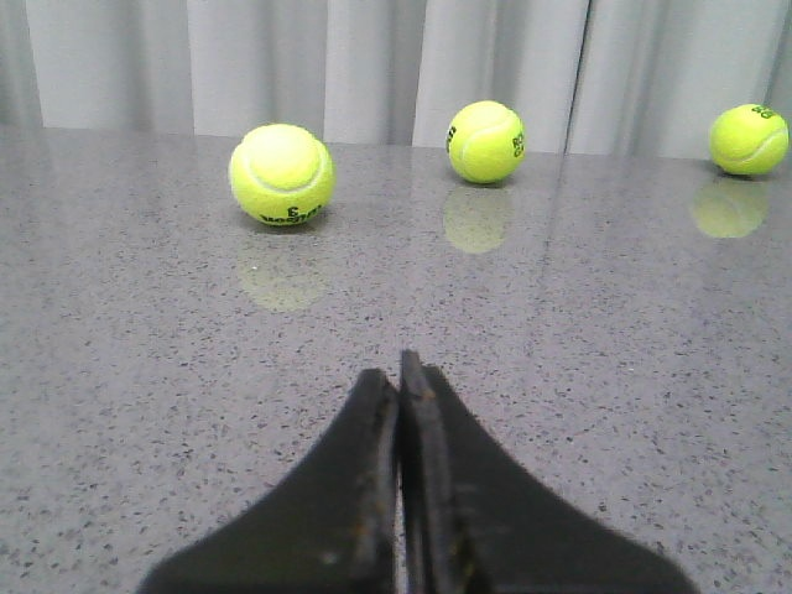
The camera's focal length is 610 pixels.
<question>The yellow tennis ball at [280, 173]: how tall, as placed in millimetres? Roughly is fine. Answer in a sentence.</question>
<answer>It's 64 mm tall.</answer>
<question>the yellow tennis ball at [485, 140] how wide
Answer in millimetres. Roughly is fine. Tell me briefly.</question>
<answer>Approximately 64 mm.</answer>
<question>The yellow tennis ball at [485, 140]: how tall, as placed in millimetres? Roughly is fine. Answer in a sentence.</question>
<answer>I'd say 63 mm.</answer>
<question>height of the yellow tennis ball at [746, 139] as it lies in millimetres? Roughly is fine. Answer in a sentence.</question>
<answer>It stands 58 mm high.</answer>
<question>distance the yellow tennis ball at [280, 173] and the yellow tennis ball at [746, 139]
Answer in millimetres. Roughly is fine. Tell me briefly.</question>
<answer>Best guess: 430 mm.</answer>
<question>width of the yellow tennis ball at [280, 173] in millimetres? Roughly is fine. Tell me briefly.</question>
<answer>About 66 mm, judging by the image.</answer>
